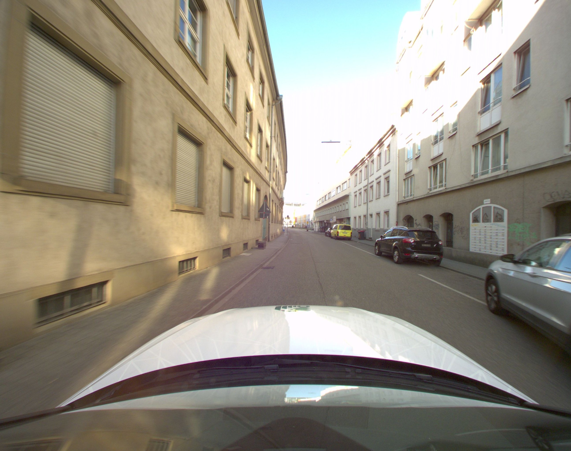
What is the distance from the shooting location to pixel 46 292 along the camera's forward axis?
2837 mm

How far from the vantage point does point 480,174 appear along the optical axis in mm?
9114

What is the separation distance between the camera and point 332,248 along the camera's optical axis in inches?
590

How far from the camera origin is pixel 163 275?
199 inches

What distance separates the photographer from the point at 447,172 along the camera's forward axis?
36.5ft

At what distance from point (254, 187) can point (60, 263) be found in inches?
436

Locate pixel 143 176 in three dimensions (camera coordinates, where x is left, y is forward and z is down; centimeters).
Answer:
(304, 443, -98)

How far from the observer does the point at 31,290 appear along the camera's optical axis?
105 inches

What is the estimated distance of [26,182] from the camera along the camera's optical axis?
261 cm

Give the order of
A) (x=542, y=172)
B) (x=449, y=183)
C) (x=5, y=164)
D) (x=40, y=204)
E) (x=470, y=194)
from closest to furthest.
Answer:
1. (x=5, y=164)
2. (x=40, y=204)
3. (x=542, y=172)
4. (x=470, y=194)
5. (x=449, y=183)

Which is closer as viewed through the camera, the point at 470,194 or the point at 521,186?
the point at 521,186

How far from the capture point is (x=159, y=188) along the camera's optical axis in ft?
16.1

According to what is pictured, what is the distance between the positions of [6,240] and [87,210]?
3.19 ft

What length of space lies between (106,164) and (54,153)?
29.0 inches

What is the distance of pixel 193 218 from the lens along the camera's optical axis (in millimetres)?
6387

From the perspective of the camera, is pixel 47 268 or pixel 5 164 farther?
pixel 47 268

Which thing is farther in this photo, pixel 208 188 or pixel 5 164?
pixel 208 188

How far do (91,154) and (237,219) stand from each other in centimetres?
693

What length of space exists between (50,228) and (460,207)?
13.5 meters

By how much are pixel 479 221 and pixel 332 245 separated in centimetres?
963

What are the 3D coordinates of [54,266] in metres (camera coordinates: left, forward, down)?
(3.22, 2.93, 0.57)

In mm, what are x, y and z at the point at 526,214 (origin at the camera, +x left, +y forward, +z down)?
(-7822, 7051, -318)

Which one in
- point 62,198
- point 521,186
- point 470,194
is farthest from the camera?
point 470,194
